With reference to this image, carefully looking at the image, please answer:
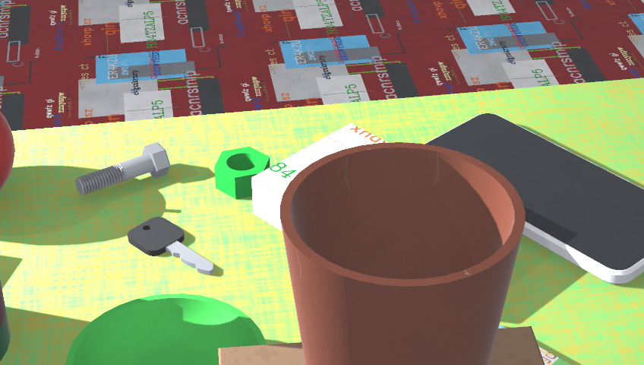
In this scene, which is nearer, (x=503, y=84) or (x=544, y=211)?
(x=544, y=211)

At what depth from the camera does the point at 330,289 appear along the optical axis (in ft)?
1.151

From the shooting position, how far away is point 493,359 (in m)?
0.451

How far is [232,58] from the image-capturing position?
2.639 metres

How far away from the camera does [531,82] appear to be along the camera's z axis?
2.555 m

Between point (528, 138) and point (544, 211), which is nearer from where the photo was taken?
point (544, 211)

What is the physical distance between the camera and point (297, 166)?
0.642 m

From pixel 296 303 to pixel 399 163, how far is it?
0.183ft

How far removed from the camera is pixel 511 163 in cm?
67.2

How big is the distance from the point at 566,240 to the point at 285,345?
8.22 inches

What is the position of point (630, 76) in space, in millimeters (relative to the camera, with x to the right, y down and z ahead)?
(617, -212, 2573)

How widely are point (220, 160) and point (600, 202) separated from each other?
0.194 metres

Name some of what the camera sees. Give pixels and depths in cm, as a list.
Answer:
- nut (239,170): 65.8 cm
- key (167,239): 62.7 cm

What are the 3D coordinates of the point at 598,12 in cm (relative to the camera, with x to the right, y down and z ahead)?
(60.1, -37.0, 280.1)

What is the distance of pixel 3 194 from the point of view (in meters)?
0.665

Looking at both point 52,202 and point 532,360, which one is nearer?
point 532,360

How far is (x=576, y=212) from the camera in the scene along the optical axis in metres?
0.636

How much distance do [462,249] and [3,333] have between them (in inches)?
9.68
